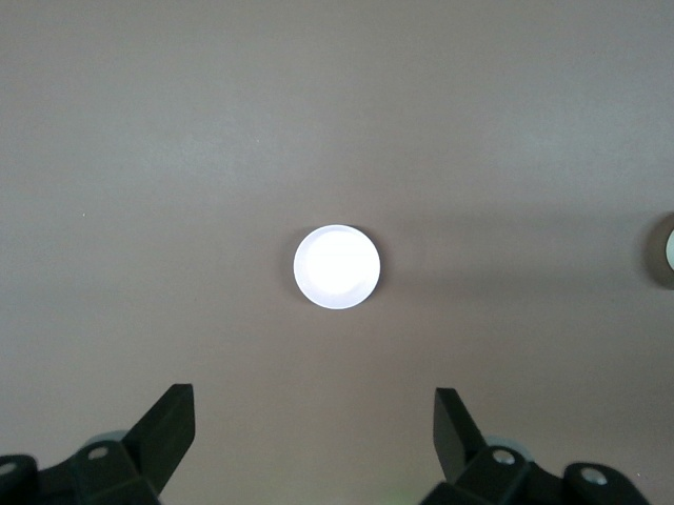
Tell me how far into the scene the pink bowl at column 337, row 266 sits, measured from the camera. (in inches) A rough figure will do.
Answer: approximately 23 inches
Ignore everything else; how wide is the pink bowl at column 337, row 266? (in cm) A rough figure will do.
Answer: approximately 13 centimeters
